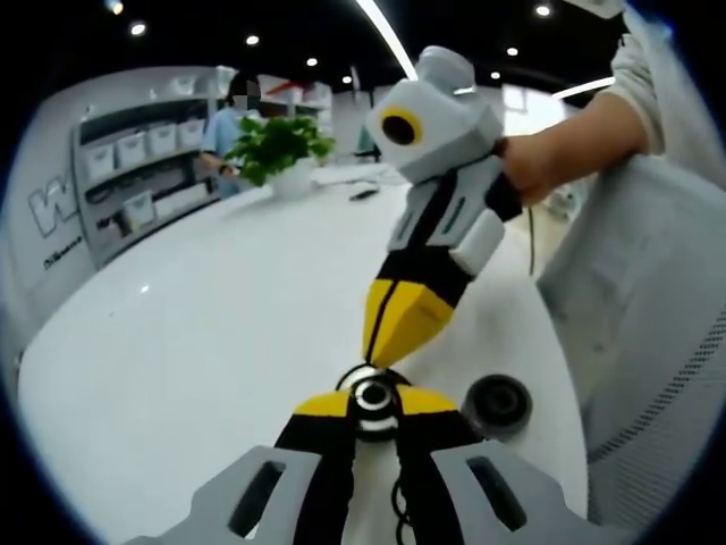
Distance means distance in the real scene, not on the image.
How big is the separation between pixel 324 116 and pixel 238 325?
4.83 m

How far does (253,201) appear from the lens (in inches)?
32.34

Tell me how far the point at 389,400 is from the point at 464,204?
0.363ft

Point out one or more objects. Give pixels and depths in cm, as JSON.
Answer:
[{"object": "small metal wheel", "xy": [374, 396], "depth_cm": 12.0}]

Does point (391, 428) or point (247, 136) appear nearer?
point (391, 428)

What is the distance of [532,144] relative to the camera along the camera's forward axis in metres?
0.13

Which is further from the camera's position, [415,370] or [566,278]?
[566,278]

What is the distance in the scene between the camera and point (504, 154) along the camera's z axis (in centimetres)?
12.6

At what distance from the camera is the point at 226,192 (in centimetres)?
136.8

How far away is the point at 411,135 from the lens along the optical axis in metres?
0.13

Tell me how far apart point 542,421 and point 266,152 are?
31.60 inches

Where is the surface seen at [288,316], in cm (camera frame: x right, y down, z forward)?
(-7.5, 3.5, 21.5)

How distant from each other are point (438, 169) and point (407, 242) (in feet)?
0.18

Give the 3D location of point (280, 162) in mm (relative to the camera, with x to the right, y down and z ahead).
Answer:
(-262, -345, 625)

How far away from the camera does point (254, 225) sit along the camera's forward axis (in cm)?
50.4

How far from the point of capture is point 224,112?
106.3 centimetres

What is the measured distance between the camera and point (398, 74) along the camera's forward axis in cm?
372.7

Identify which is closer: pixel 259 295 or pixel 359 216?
pixel 259 295
